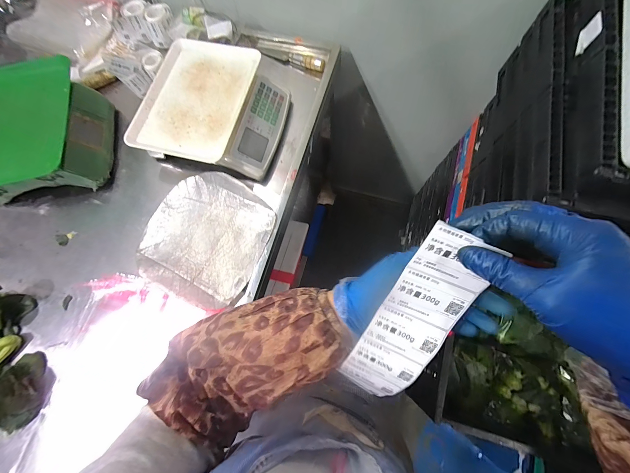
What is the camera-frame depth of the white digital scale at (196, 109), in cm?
58.5
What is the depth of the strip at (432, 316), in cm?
23.5
